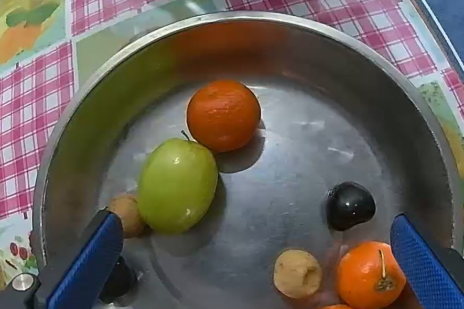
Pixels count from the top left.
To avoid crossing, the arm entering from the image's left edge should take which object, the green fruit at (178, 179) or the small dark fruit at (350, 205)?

the green fruit

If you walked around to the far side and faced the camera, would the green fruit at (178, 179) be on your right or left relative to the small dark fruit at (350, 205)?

right

